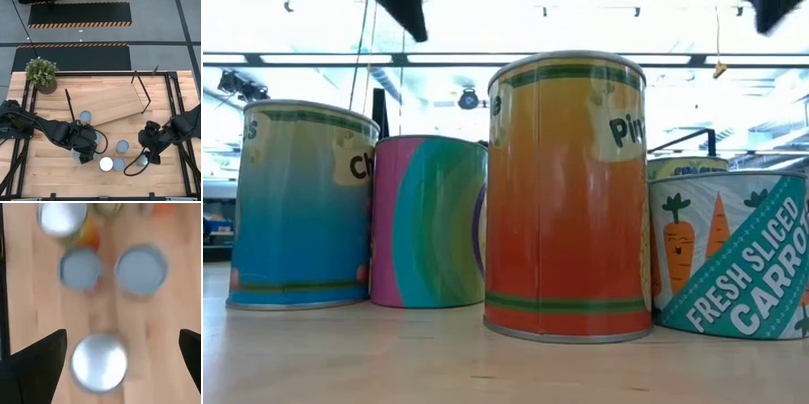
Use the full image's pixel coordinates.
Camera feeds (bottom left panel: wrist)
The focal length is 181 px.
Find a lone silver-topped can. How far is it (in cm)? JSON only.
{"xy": [98, 362], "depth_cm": 19.8}
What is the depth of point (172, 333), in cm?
28.3
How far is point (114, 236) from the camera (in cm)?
30.9
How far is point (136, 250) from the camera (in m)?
0.229
